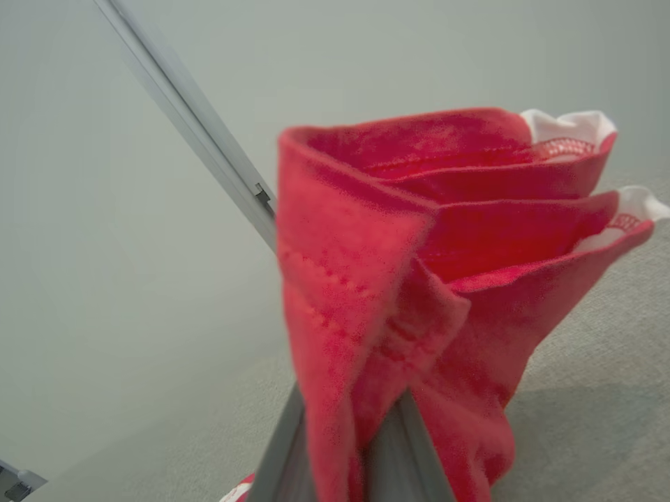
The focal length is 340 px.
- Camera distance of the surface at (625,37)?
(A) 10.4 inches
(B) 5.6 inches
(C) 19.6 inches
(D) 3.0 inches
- C
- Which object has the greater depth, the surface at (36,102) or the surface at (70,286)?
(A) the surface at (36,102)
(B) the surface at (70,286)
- B
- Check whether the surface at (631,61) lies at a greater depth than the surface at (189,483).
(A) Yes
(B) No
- A
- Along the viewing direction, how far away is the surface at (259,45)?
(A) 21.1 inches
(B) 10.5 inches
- A
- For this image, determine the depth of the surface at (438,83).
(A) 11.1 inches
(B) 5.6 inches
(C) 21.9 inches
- C
